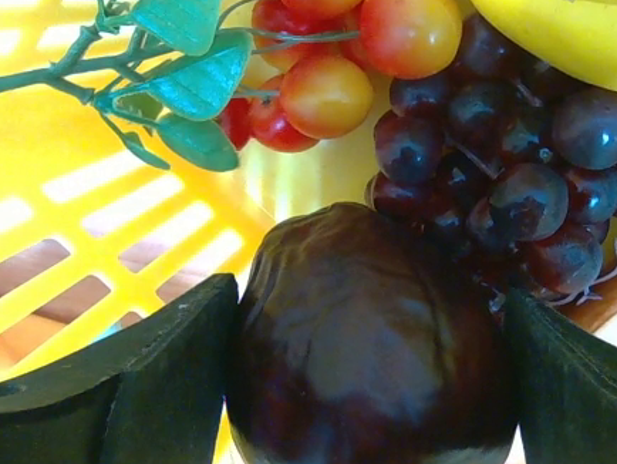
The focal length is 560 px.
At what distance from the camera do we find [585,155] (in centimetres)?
11.7

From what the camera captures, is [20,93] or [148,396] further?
[20,93]

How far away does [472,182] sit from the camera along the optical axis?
140mm

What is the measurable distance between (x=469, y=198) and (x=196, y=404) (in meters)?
0.08

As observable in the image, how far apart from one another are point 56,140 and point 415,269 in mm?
113

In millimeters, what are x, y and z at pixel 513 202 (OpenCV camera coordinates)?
(47, -7, 121)

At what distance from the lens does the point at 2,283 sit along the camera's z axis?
10.20 inches

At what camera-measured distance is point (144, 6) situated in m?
0.12

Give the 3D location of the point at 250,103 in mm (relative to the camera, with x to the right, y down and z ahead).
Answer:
(-17, -39, 169)

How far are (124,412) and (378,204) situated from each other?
8.8 cm

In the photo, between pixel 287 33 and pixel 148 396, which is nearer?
pixel 148 396

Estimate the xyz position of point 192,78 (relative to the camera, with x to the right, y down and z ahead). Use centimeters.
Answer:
(-2.9, -3.9, 14.4)

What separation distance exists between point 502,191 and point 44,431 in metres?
0.10

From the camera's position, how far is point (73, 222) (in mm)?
164

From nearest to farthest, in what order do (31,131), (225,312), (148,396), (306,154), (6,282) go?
(148,396), (225,312), (31,131), (306,154), (6,282)

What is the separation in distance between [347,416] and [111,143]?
123mm

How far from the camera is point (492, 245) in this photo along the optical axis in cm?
13.0

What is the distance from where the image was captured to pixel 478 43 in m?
0.13

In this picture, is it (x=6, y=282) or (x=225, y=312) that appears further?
(x=6, y=282)

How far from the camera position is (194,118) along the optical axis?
0.492ft

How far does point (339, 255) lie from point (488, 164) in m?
0.04

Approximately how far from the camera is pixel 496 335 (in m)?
0.12

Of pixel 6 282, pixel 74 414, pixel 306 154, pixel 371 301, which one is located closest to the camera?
pixel 74 414
